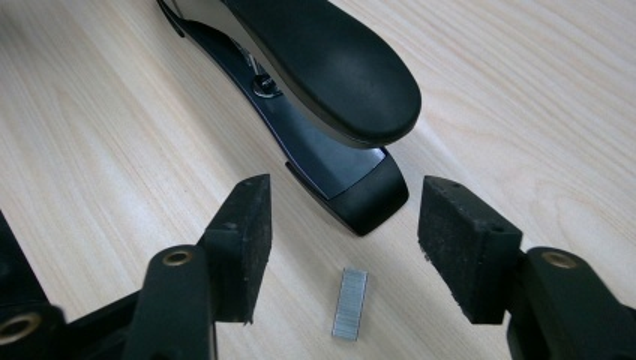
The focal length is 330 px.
depth of point x=80, y=260 - 19 centimeters
camera distance point x=603, y=20 minus point x=533, y=218 - 4 centimeters
point x=209, y=117 camera distance - 22 centimeters
range to point x=62, y=245 - 20 centimeters
estimated depth of point x=35, y=177 - 21 centimeters
spatial distance point x=209, y=117 to point x=80, y=260 - 12 centimeters
